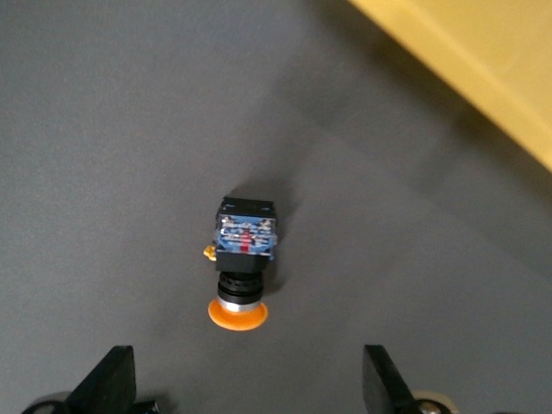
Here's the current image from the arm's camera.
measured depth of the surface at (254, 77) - 21.8 cm
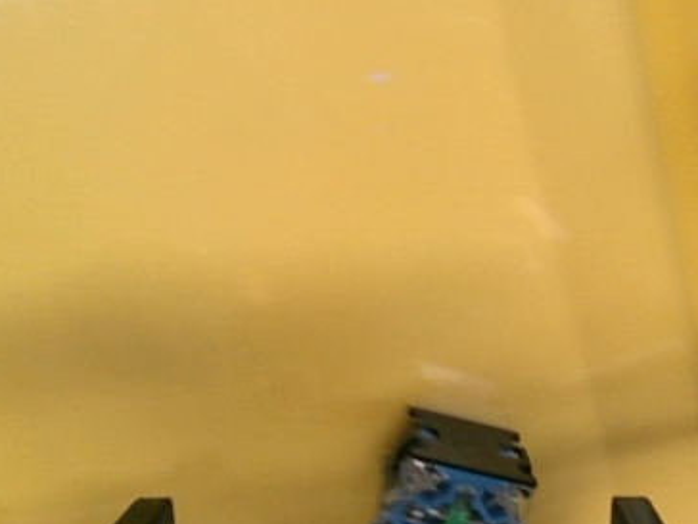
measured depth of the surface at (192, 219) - 19.1 cm
